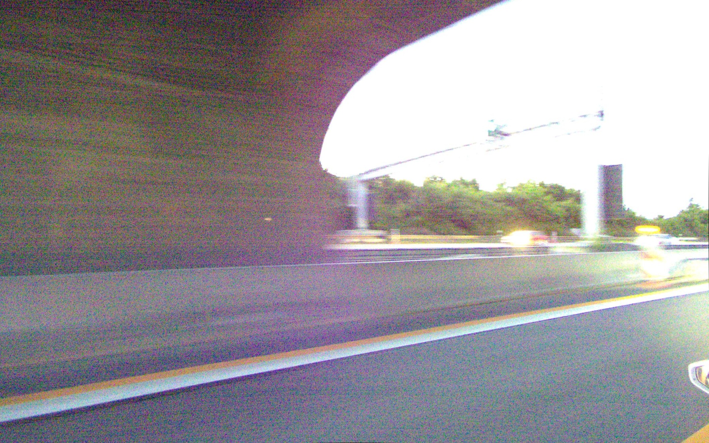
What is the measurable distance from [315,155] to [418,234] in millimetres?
33074

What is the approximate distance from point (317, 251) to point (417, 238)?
28.3 meters

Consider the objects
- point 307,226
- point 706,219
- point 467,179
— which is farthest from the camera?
point 706,219

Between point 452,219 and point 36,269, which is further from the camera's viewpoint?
point 452,219

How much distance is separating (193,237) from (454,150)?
69.6ft

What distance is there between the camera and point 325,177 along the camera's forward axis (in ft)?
27.5

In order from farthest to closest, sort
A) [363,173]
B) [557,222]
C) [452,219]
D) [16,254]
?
1. [557,222]
2. [452,219]
3. [363,173]
4. [16,254]

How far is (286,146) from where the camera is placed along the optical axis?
7.90 meters

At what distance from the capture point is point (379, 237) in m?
33.2

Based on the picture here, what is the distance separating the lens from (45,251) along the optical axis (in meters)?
5.83

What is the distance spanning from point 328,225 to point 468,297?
11.3ft

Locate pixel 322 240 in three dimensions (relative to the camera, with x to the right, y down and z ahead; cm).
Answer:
(-79, 36, 831)

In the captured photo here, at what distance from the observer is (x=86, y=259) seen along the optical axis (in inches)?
241

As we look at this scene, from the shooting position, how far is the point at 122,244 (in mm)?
6369

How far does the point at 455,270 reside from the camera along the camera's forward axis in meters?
6.76

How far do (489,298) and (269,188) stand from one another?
4954 millimetres

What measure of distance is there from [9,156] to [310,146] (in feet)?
16.8

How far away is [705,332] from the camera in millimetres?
5340

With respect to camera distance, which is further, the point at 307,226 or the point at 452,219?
the point at 452,219

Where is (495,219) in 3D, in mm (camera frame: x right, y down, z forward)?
(17712, -630, 46425)

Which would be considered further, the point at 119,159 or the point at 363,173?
the point at 363,173

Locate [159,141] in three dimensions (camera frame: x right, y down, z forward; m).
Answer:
(-3.65, -1.47, 6.70)

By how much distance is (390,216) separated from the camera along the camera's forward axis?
40.2 meters
